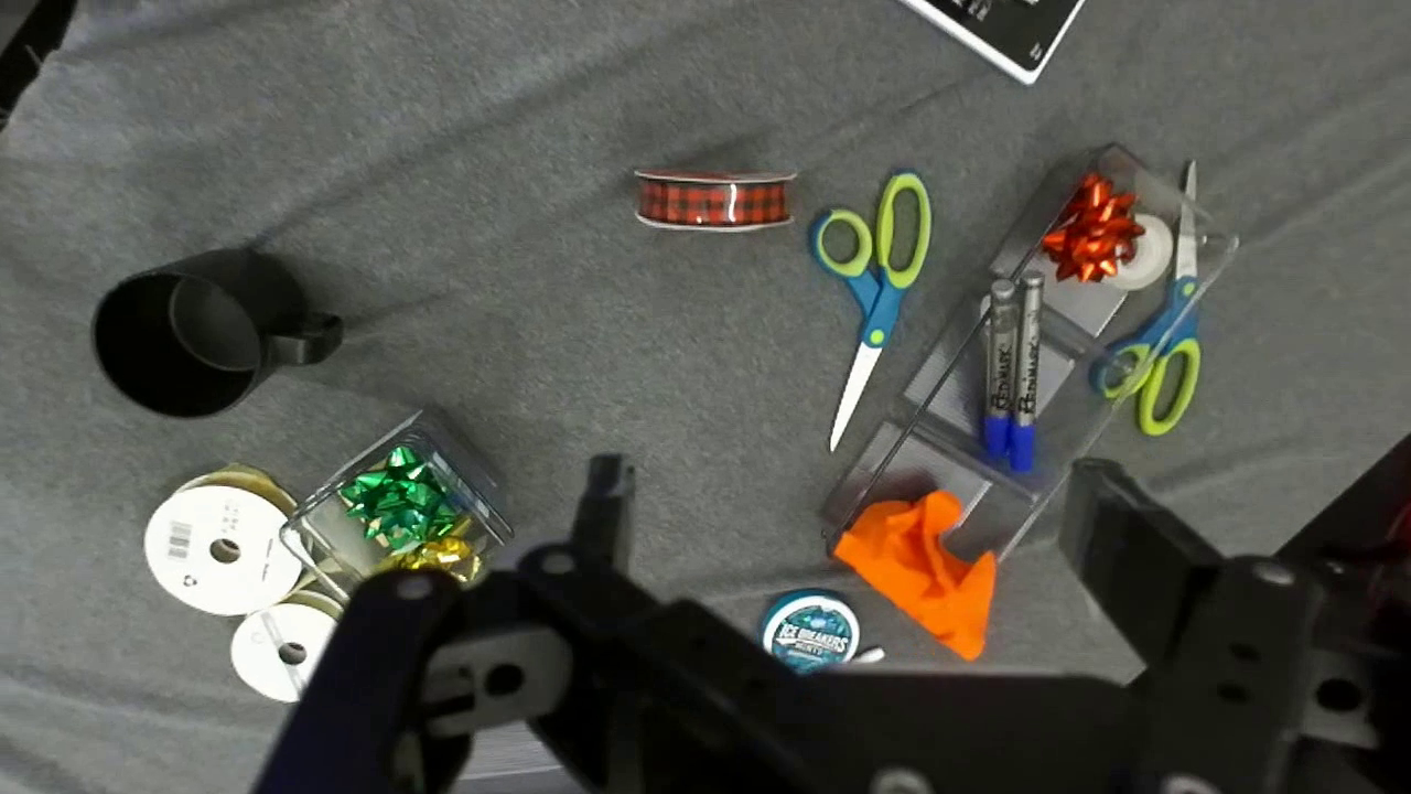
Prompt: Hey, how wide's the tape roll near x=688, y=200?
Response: ~3.2 cm

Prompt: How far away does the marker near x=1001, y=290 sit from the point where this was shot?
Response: ~51.8 cm

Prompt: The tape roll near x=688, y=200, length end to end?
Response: ~8.7 cm

